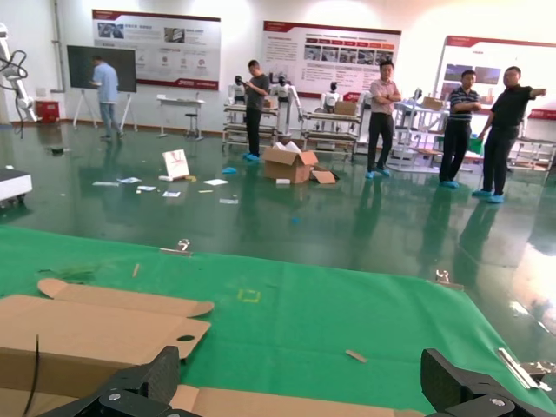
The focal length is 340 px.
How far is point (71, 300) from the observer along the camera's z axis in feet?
1.865

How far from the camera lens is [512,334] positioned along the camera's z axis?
5.277ft

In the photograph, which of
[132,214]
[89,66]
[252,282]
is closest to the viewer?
[252,282]

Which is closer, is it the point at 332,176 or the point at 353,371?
the point at 353,371

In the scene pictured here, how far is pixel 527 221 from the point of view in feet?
10.826

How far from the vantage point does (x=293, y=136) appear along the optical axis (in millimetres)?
5432

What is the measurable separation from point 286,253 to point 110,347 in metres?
2.077

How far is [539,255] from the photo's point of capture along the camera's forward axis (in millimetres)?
2545

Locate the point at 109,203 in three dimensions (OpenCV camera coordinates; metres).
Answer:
(-1.553, -0.064, 3.094)

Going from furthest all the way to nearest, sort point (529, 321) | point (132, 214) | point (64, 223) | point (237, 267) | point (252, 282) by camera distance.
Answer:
point (132, 214) > point (64, 223) > point (529, 321) > point (237, 267) > point (252, 282)

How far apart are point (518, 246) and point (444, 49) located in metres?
3.178

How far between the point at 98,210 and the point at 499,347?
3047 mm

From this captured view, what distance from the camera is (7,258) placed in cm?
68.7

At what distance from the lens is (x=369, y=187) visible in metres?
4.142

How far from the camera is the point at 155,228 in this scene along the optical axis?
2679 millimetres

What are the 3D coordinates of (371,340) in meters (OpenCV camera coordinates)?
(0.146, 0.207, 0.542)

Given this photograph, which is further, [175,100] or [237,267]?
[175,100]

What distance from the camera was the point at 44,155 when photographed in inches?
167.97

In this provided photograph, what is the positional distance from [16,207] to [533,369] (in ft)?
11.281

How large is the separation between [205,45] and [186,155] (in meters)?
1.901

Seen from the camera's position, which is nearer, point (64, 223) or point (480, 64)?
point (64, 223)

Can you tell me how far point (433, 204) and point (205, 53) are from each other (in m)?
4.158

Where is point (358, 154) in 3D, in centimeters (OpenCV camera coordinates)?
(124.2, -89.6, 539.3)
